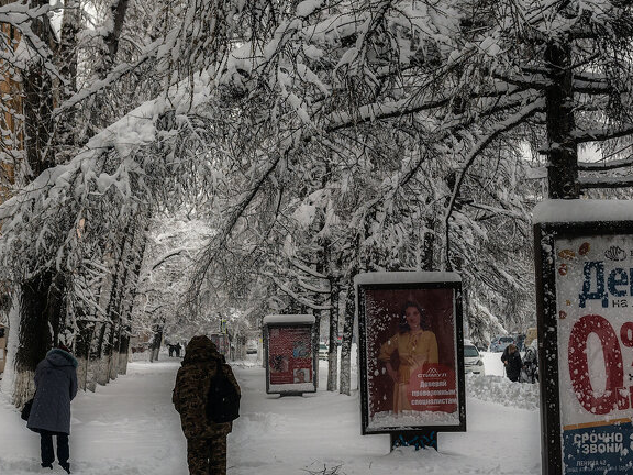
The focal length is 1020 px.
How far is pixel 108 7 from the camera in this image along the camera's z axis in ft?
61.9

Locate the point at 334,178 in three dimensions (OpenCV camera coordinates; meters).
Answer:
(0.29, -0.92, 16.03)

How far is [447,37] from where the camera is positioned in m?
8.35

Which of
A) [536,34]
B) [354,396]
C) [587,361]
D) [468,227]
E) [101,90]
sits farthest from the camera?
[354,396]

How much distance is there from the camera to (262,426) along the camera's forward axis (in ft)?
67.9

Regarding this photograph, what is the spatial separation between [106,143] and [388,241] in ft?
26.9

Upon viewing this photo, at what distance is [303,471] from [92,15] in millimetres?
11400

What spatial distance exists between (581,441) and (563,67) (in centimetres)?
347

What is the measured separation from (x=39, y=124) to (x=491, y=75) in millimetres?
12386

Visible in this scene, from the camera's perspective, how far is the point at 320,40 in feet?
28.4

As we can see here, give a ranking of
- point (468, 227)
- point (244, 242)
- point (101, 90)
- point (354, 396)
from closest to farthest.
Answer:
point (101, 90) < point (244, 242) < point (468, 227) < point (354, 396)

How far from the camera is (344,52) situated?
332 inches

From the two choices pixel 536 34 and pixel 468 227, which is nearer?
pixel 536 34

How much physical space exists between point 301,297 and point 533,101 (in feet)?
70.9

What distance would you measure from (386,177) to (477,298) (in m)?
15.0

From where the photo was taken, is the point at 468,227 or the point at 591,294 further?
the point at 468,227

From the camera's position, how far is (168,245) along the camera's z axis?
177 ft

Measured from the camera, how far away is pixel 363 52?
708 cm

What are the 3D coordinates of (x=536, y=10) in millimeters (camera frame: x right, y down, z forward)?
(1458, -1499, 6785)

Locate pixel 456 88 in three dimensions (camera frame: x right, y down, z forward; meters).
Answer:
(0.98, -1.04, 7.17)

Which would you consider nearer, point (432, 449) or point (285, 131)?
point (285, 131)

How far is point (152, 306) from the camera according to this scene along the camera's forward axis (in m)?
60.7

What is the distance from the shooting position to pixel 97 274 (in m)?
28.9
